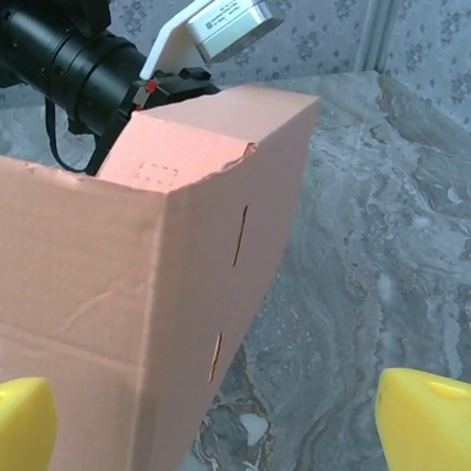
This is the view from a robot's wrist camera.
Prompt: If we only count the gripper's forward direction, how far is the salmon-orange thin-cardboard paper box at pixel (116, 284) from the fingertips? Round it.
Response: 2 cm

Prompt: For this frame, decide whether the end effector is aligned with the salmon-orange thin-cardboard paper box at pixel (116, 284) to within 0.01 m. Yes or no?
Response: no

